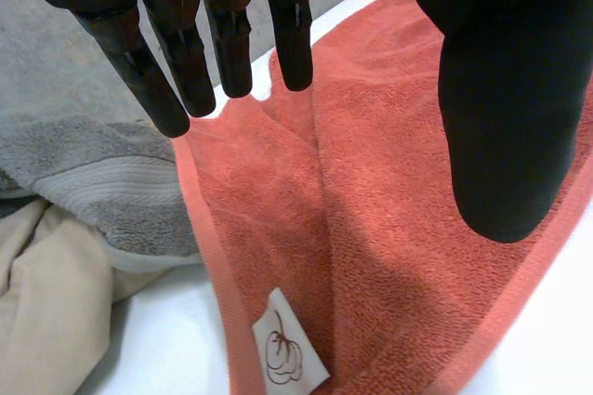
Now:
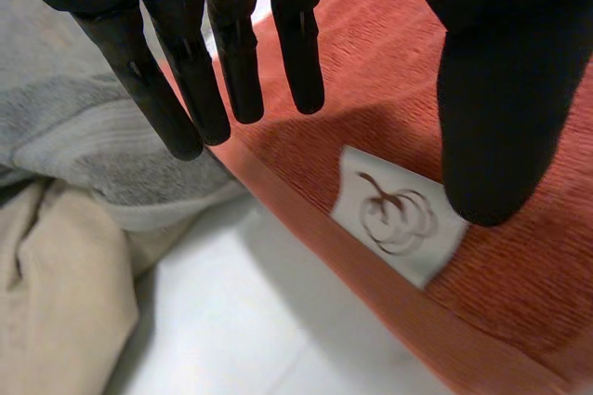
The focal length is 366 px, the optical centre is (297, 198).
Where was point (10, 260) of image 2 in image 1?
[3, 271]
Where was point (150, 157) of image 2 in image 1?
[150, 210]
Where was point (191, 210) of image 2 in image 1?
[174, 263]
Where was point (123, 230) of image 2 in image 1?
[112, 267]
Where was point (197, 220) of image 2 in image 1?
[176, 269]
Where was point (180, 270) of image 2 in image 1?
[152, 310]
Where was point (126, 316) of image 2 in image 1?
[100, 343]
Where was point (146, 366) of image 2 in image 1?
[105, 390]
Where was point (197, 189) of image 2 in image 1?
[183, 245]
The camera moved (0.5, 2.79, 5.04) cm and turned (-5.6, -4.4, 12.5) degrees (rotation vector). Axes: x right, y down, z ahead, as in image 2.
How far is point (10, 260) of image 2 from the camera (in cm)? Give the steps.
Same point in image 1: (3, 271)
Lens distortion: small
Corrected for the turn = (3, 271) rotated by (5.6, 4.4, -12.5) degrees = (69, 286)
Parallax in x = 69 - 10 = 59 px
Pixels from centre = 69 - 297 = -228 px
Depth = (focal length * move right - pixels from centre * move ahead) / parallax = (366 * 0.5 - (-228) * 5.04) / 59 = (183 - (-1149.12)) / 59 = 1332.12 / 59 = 22.6 cm
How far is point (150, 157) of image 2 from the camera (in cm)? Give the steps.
Same point in image 1: (150, 210)
Lens distortion: small
Corrected for the turn = (150, 210) rotated by (5.6, 4.4, -12.5) degrees = (184, 202)
Parallax in y = 202 - 157 = 45 px
Pixels from centre = 202 - 198 = 4 px
Depth = (focal length * move down - pixels from centre * move ahead) / parallax = (366 * 2.79 - 4 * 5.04) / 45 = (1021.14 - 20.16) / 45 = 1000.98 / 45 = 22.2 cm
